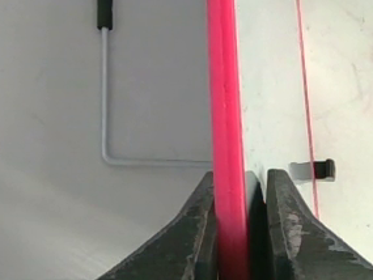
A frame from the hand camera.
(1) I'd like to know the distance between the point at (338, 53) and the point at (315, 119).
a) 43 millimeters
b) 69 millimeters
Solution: b) 69 millimeters
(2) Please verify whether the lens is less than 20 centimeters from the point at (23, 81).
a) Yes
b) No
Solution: b) No
